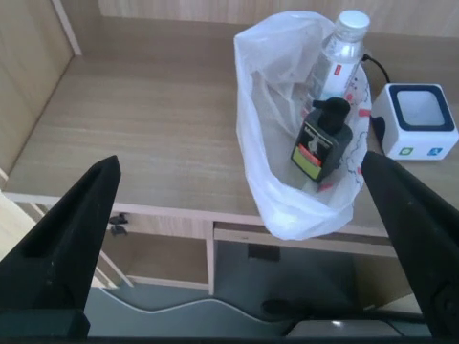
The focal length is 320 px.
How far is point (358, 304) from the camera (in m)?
1.040
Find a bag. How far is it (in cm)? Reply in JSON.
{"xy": [304, 208], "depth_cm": 37.0}
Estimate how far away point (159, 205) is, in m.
0.453
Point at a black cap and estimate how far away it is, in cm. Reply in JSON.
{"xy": [335, 108], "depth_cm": 38.5}
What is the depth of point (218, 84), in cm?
59.5
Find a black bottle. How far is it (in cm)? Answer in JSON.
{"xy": [326, 135], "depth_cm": 40.7}
